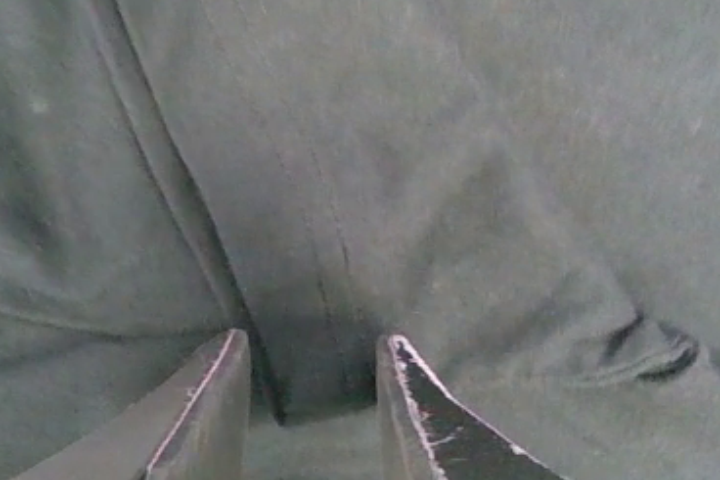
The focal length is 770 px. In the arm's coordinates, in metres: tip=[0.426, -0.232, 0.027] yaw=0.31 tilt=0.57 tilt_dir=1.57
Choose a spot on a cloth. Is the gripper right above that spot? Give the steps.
Cloth: at (116, 61)
Spot straight below the gripper: (308, 341)
Gap right in the picture ≈ -0.033 m
Gap up in the picture ≈ 0.056 m
Picture right, in the arm's axes = (cos(yaw), sin(yaw)) = (cos(0.31), sin(0.31)) = (0.952, 0.305)
Picture up, in the arm's axes = (-sin(yaw), cos(yaw)) = (-0.305, 0.952)
Move = gap right × picture right + gap up × picture up = -0.033 × (0.952, 0.305) + 0.056 × (-0.305, 0.952) = (-0.048, 0.043) m
Target = tip + move = (0.426, -0.232) + (-0.048, 0.043) = (0.378, -0.189) m
Length of the move = √((-0.048)² + 0.043²) = 0.064 m
Lined up (within 0.02 m)? 0.064 ≥ 0.02, so no
